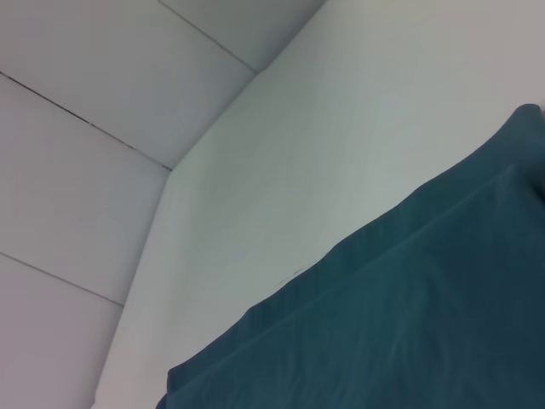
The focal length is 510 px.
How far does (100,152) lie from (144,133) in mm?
109

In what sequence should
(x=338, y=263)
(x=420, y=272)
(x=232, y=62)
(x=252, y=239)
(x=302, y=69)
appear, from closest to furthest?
(x=420, y=272) → (x=338, y=263) → (x=252, y=239) → (x=302, y=69) → (x=232, y=62)

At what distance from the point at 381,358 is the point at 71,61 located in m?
0.947

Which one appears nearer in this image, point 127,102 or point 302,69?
point 302,69

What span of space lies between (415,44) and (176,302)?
508 millimetres

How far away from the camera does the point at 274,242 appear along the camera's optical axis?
62.2 cm

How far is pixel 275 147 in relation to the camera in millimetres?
772

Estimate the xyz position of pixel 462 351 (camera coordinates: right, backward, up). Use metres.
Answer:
(0.116, -0.326, -0.091)

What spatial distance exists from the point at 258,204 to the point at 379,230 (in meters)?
0.287

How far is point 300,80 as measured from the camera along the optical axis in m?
0.827

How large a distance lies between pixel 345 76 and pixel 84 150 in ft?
2.329

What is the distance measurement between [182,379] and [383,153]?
35.9 centimetres

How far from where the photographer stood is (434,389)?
1.084 ft

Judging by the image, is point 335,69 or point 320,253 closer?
point 320,253

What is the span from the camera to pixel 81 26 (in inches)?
39.63

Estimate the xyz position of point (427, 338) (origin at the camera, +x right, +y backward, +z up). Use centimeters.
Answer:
(10.2, -35.6, -9.1)

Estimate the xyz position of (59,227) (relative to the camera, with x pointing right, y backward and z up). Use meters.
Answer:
(-0.443, -1.054, -0.042)

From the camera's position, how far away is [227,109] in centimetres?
110.6

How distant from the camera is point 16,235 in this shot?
0.998 meters

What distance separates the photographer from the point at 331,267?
49.4cm

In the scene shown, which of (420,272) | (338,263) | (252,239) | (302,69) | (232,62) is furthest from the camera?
(232,62)

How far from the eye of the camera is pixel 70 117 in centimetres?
117.6
